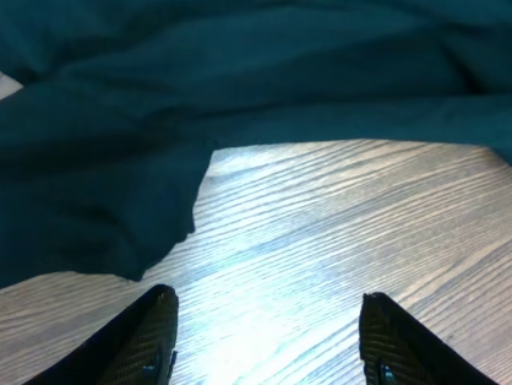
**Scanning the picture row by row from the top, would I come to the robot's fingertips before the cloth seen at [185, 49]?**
no

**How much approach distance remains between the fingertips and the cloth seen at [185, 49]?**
8.1 in

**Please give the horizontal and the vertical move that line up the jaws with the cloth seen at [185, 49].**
2.3 in left, 0.9 in up

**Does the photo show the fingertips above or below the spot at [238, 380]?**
above

